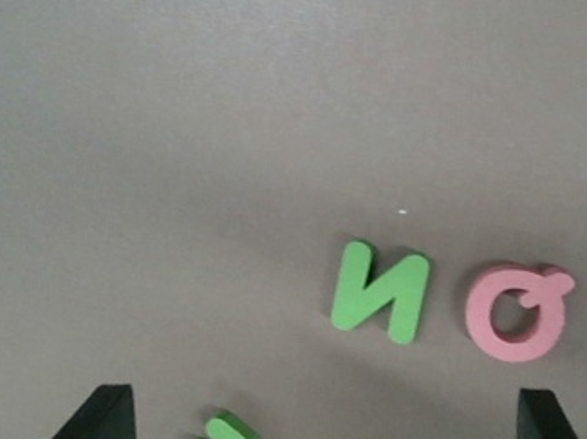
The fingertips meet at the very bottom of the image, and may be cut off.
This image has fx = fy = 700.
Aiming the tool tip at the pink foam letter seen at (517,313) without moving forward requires 2.5 inches to the right and 0.1 inches up.
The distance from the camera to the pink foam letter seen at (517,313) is 9.7 inches.
